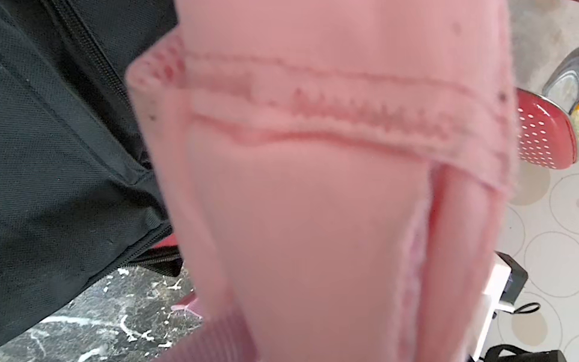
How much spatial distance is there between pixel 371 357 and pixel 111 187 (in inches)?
9.79

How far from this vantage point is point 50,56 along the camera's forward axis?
8.40 inches

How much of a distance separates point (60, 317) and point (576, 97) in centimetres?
59.4

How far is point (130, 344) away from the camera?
16.63 inches

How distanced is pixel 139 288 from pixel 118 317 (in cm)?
2.8

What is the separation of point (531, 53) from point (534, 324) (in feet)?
1.549

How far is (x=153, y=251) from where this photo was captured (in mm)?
380

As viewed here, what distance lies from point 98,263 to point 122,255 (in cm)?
1.7

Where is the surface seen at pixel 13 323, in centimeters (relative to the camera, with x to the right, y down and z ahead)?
(-15.9, 7.5, 27.8)

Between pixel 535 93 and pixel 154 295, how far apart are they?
1.579 ft

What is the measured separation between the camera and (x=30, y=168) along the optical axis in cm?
25.1

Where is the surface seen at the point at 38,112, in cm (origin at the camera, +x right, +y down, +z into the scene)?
(-13.6, -3.8, 24.0)

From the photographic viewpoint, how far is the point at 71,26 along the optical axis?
222 mm

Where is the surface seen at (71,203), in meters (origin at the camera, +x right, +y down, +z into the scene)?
(-0.131, 0.010, 0.273)

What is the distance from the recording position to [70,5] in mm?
220

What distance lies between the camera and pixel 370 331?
0.076 metres

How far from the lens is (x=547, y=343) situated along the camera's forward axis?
692 mm

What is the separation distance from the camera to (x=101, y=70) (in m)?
0.239
